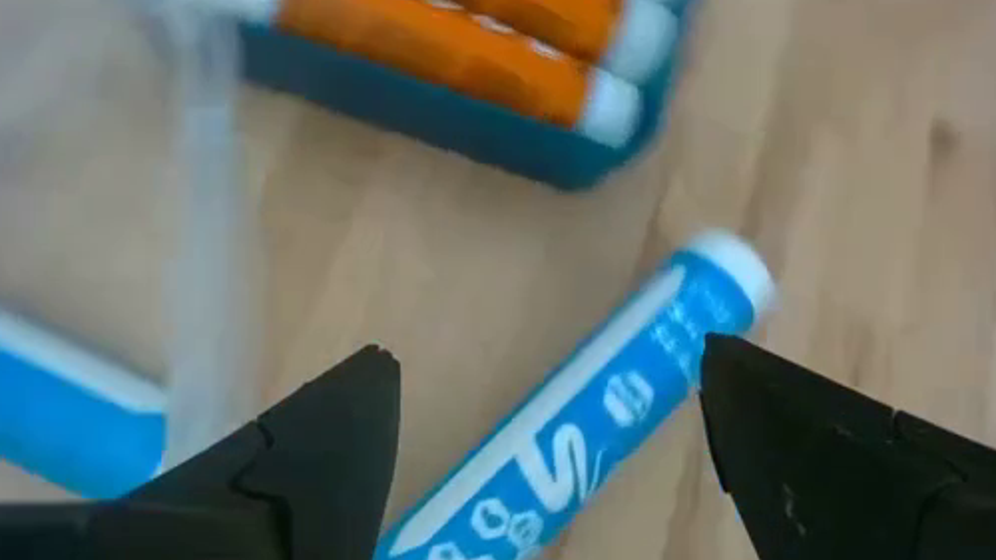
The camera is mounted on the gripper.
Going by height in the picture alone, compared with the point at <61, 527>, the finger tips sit higher.
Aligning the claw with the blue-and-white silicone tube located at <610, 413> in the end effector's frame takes 1.6 inches right and 4.0 inches down.
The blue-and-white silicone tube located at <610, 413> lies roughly 6.7 inches from the fingertips.
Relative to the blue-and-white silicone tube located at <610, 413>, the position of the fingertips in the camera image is higher.
